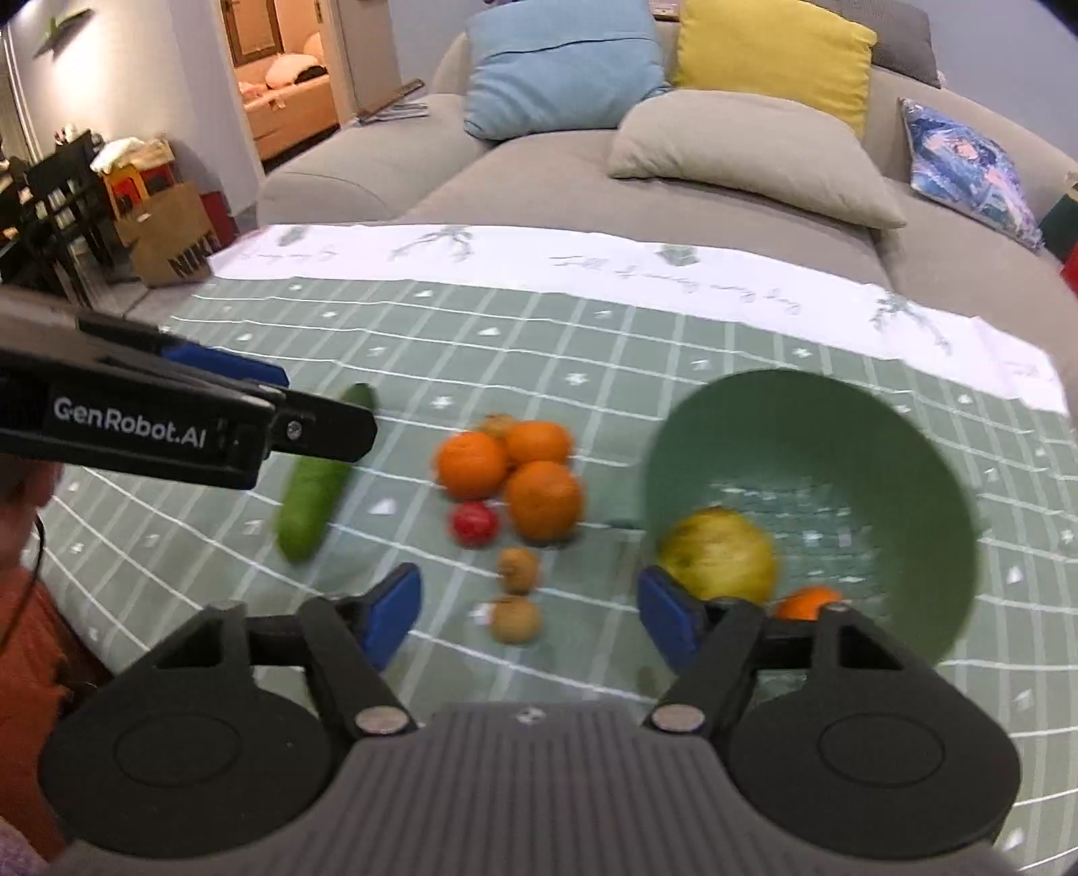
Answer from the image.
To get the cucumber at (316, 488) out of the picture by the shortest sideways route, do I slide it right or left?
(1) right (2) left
(2)
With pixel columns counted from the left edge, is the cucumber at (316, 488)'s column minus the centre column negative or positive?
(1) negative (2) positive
(1)
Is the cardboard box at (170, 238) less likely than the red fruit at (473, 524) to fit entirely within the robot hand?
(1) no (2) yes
(2)
